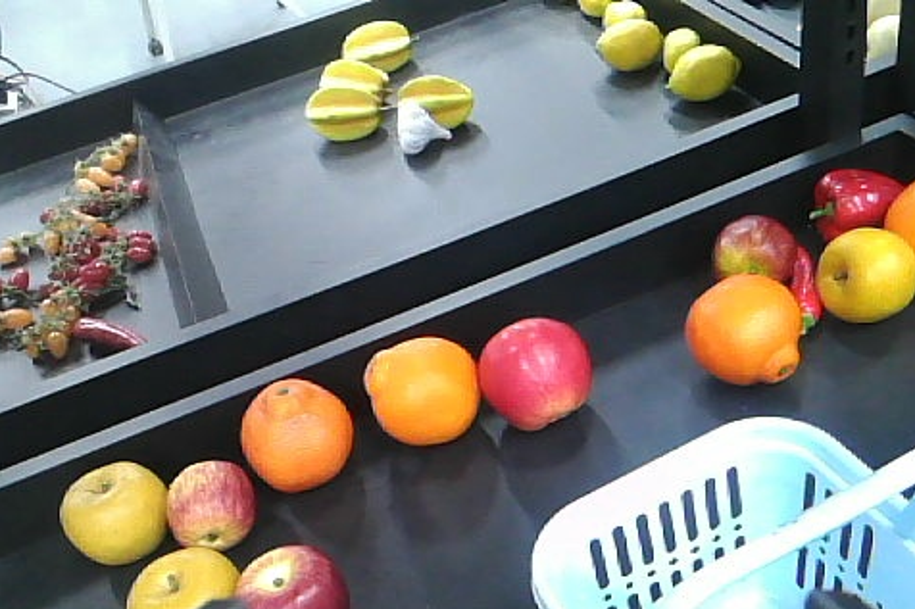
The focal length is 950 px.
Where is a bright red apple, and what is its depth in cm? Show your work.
Pixel: (535, 365)
Endpoints: (484, 397), (586, 346)
Apparent size = √((586 - 484)² + (397 - 346)²) = 114 px
Physical size ≈ 9.3 cm
Depth = focal length × physical size / apparent size = 950 × 9.3 / 114 = 77.5 cm
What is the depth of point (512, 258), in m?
0.966
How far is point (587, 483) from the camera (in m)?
0.761
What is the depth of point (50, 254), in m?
1.158
